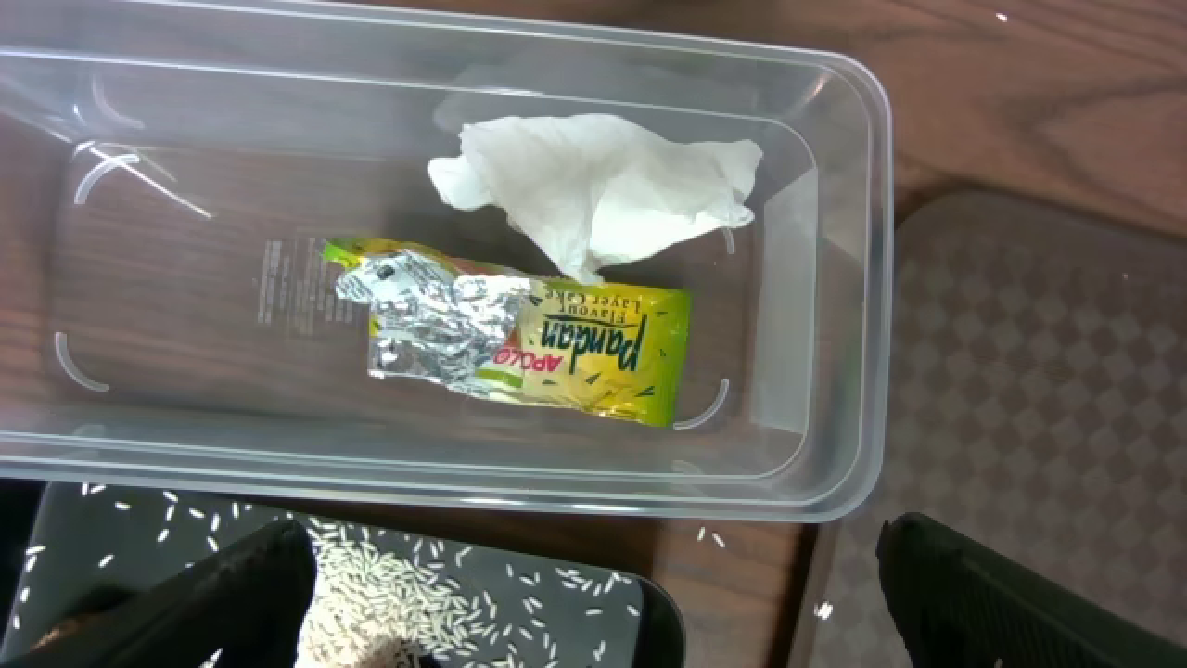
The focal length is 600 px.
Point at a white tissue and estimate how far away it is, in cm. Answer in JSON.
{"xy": [607, 192], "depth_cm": 20.7}
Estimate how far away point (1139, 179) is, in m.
0.277
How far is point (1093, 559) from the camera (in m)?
0.260
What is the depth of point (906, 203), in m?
0.271
